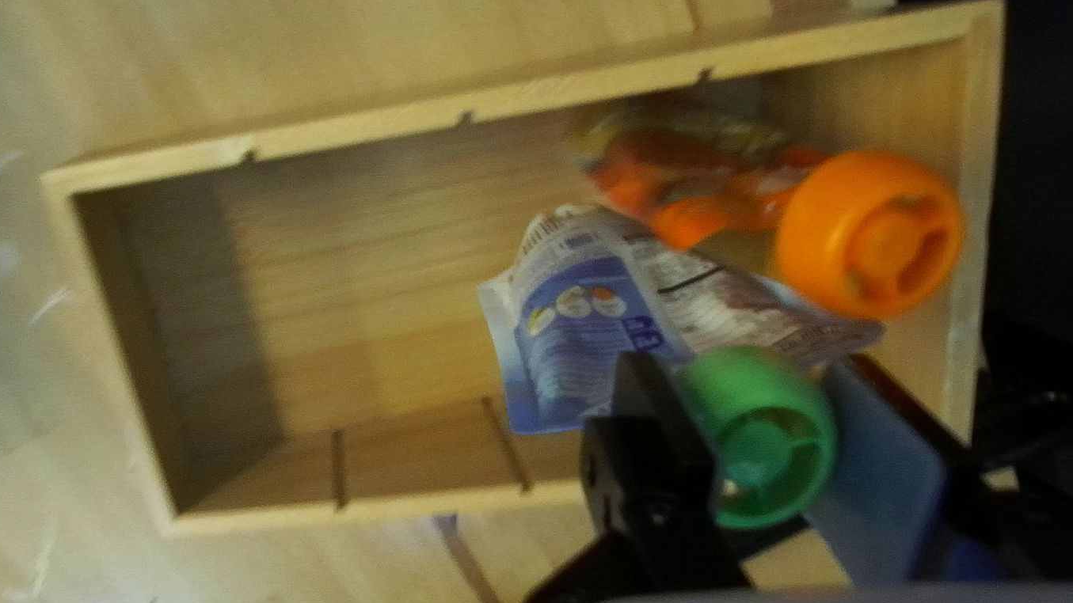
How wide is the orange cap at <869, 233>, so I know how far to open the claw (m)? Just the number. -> 0.033
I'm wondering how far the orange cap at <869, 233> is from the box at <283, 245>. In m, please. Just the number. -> 0.201
